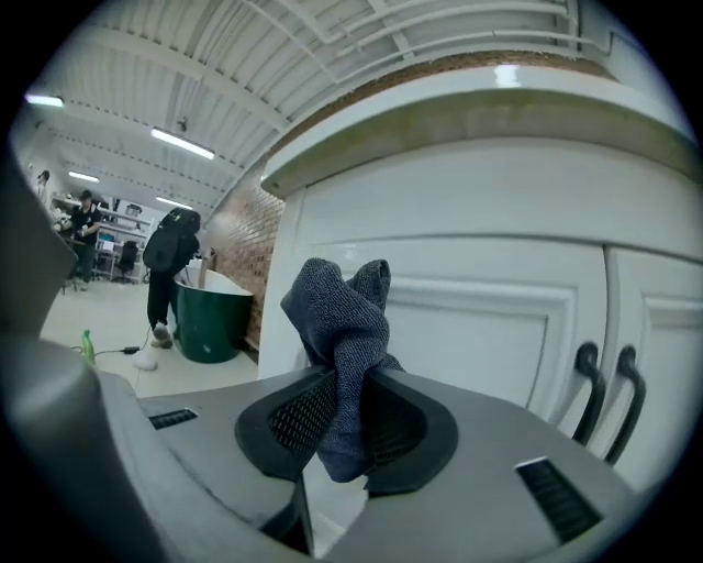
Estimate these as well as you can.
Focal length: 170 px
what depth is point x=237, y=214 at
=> about 2.04 m
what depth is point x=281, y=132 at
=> about 1.78 m
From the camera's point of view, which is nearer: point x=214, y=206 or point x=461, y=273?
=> point x=461, y=273
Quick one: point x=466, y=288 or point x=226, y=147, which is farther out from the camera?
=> point x=226, y=147
